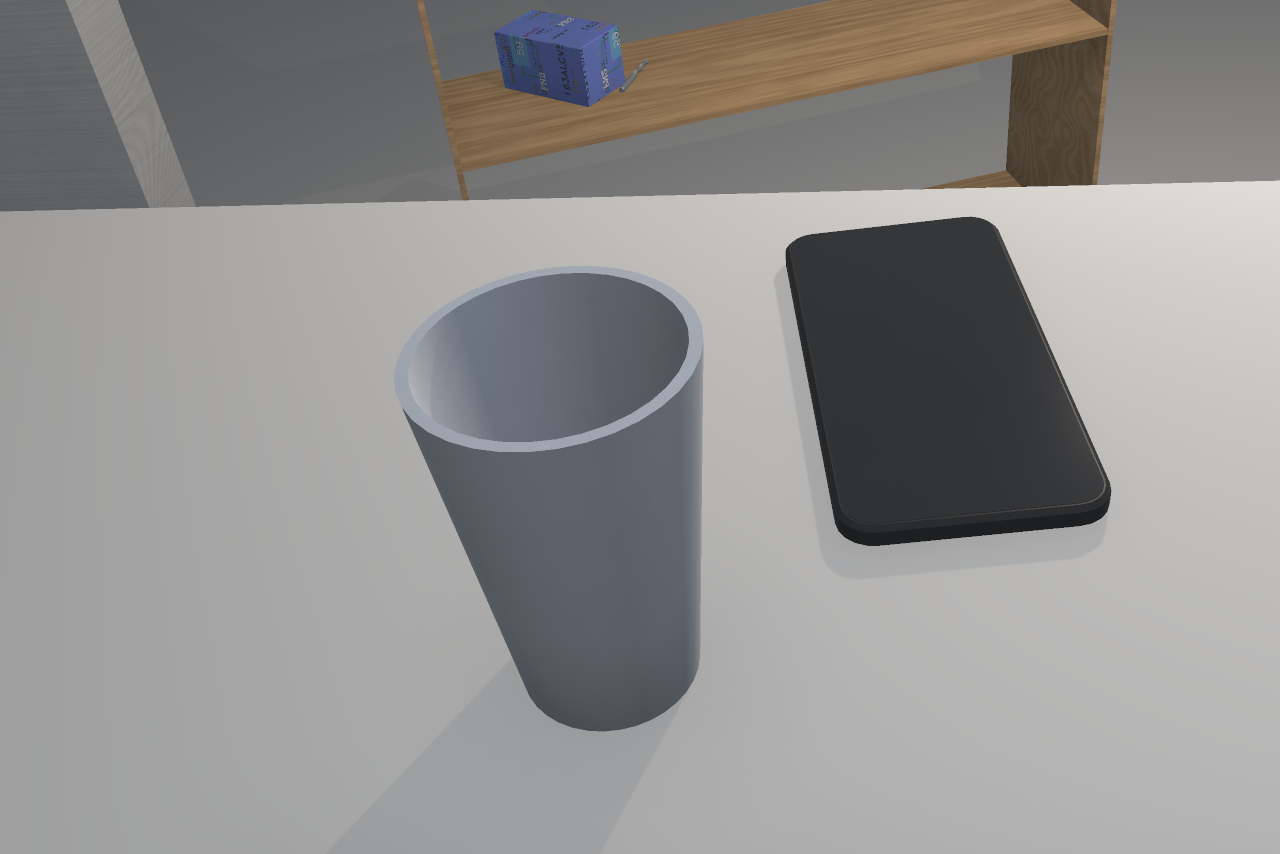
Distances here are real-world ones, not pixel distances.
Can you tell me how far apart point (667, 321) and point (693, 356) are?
24 mm

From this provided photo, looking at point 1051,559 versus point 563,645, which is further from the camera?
point 1051,559

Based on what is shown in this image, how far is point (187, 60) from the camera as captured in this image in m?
2.40

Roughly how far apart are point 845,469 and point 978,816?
112 mm

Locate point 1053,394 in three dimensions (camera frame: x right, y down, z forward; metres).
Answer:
(0.122, -0.010, 0.389)

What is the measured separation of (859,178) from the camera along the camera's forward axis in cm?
177.0

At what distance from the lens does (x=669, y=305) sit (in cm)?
29.0

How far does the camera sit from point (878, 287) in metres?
0.44

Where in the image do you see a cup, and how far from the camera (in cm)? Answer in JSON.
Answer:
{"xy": [580, 504], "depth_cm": 26.6}

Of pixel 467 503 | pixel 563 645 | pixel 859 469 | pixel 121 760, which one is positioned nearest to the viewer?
pixel 467 503

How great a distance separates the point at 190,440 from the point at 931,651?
9.89 inches

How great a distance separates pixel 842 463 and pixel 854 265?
10.4cm

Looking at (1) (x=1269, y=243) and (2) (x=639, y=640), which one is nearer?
(2) (x=639, y=640)

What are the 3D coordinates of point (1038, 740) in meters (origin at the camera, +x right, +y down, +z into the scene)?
(0.092, 0.073, 0.306)

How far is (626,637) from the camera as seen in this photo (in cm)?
29.9

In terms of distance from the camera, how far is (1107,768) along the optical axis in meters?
0.30

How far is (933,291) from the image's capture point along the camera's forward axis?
43.7 centimetres

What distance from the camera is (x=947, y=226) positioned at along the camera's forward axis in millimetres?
467
